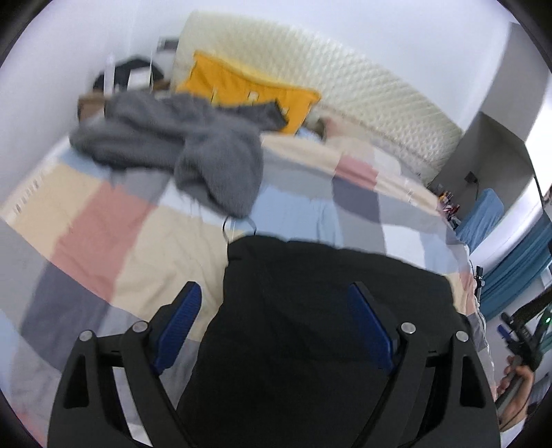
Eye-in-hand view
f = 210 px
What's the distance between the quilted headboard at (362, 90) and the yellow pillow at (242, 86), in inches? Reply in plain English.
As the crow flies, the quilted headboard at (362, 90) to the yellow pillow at (242, 86) is 23.3 inches.
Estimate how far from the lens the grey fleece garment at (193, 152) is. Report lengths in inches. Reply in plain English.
The range from the camera to the grey fleece garment at (193, 152) is 15.7 inches.
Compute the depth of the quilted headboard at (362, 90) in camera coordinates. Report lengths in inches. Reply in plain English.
The range from the camera to the quilted headboard at (362, 90) is 32.8 inches.
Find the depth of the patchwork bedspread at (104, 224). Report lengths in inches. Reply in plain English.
From the lens, the patchwork bedspread at (104, 224) is about 12.1 inches away.
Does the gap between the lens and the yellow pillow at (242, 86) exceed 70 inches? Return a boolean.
False
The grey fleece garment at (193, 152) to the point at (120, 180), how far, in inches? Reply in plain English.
The vector from the grey fleece garment at (193, 152) to the point at (120, 180) has a length of 7.5 inches.
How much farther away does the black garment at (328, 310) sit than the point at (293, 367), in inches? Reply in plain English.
From the camera, the black garment at (328, 310) is more distant than the point at (293, 367) by 1.5 inches.
